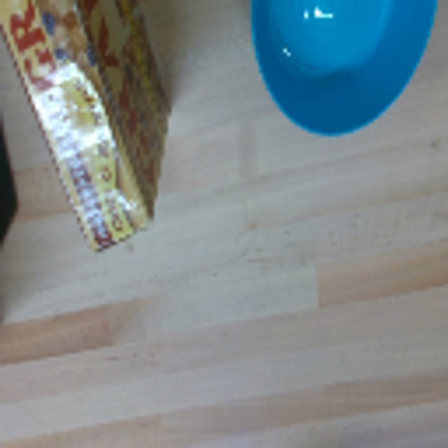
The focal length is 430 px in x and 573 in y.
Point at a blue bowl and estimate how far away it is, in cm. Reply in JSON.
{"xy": [334, 68], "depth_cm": 33.8}
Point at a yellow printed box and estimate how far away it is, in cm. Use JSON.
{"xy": [89, 68], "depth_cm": 19.5}
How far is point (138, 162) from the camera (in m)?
0.23
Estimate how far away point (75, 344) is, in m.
0.43
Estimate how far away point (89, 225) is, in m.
0.22
